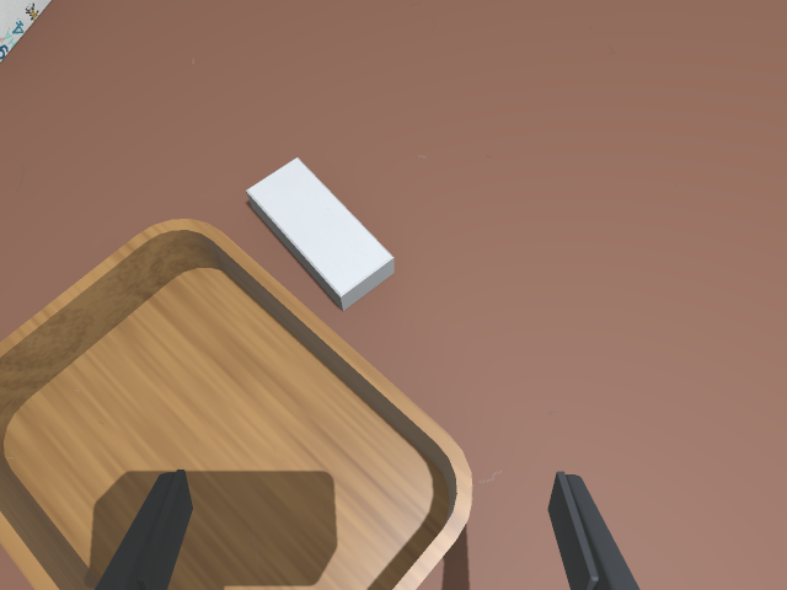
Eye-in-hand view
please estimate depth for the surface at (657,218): Close to 265 millimetres.
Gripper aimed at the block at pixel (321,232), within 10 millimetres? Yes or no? no
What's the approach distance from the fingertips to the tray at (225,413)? Approx. 81 millimetres.
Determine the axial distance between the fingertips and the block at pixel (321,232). 133 millimetres.
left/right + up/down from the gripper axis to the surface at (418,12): It needs 23 millimetres to the right and 65 millimetres up.
